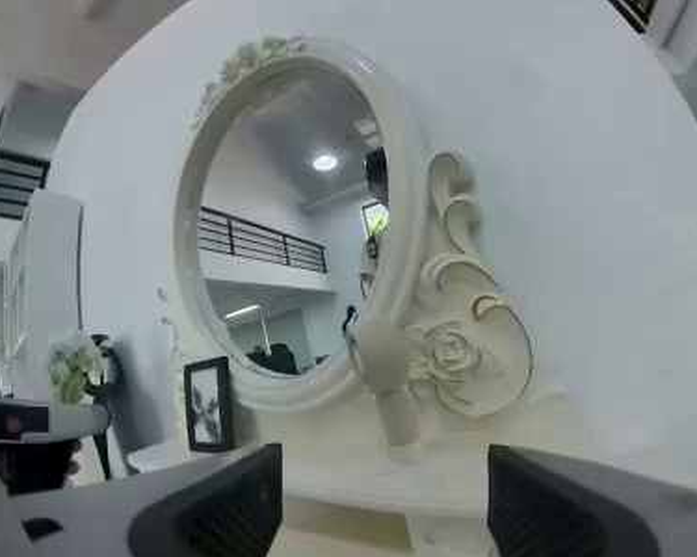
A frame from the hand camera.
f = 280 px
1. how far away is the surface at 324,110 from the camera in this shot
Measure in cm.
About 46.2 centimetres.
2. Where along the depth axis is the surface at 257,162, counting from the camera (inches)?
I'd say 21.0 inches.
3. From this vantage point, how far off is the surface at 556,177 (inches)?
11.2 inches, roughly.
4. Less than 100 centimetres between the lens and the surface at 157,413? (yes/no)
Yes.
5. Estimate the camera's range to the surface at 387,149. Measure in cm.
34.3 centimetres from the camera.
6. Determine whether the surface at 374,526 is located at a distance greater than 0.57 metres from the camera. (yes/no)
No.
